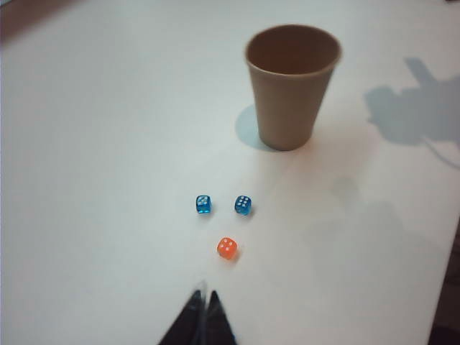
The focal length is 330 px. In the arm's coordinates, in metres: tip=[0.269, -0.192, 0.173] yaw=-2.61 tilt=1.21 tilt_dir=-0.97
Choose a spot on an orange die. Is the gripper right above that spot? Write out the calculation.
Orange die: at (228, 249)
Going straight down, the gripper lands: below the picture
Gap right in the picture: about -0.017 m
Gap up in the picture: about 0.083 m
Picture right, in the arm's axes = (cos(yaw), sin(yaw)) = (cos(-2.61), sin(-2.61)) = (-0.862, -0.507)
Picture up, in the arm's axes = (-sin(yaw), cos(yaw)) = (0.507, -0.862)
Move = gap right * picture right + gap up * picture up = -0.017 * (-0.862, -0.507) + 0.083 * (0.507, -0.862) = (0.057, -0.063) m
Target = tip + move = (0.269, -0.192) + (0.057, -0.063) = (0.326, -0.255) m
Distance to move = sqrt(0.057^2 + (-0.063)^2) = 0.085 m
Lined up (within 0.02 m)? 0.085 >= 0.02, so no
